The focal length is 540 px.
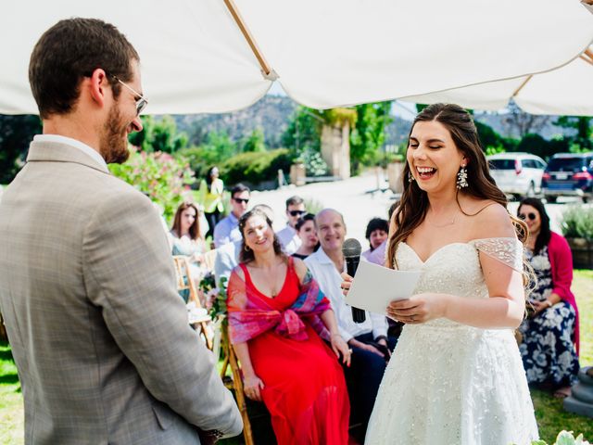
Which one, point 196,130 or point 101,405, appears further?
point 196,130

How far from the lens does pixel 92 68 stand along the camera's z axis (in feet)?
4.31

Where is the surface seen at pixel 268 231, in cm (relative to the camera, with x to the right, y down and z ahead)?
(-22, 7, 414)

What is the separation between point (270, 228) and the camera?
4.18m

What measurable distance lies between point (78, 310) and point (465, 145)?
1720mm

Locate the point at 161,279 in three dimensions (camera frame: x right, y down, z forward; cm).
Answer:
(-32, 14, 129)

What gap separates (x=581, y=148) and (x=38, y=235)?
3448cm

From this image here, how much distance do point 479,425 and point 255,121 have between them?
6267 centimetres

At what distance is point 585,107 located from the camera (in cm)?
387

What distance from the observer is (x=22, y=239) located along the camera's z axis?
1.28 metres

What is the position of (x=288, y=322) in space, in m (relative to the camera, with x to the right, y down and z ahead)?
(-0.06, 0.72, 3.89)

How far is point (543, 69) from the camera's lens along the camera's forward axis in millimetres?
2238

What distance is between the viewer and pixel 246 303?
393 centimetres

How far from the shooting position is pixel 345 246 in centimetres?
269

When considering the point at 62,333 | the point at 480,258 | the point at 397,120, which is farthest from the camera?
the point at 397,120

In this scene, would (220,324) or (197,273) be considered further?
(197,273)

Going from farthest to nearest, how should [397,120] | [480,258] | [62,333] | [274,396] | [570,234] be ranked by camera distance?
[397,120], [570,234], [274,396], [480,258], [62,333]

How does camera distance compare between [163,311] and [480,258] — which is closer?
[163,311]

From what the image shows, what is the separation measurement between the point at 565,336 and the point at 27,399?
4.79 metres

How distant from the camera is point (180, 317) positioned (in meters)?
1.33

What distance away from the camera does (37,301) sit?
127cm

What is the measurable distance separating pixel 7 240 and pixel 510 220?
187 cm

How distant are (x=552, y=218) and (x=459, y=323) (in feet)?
49.5
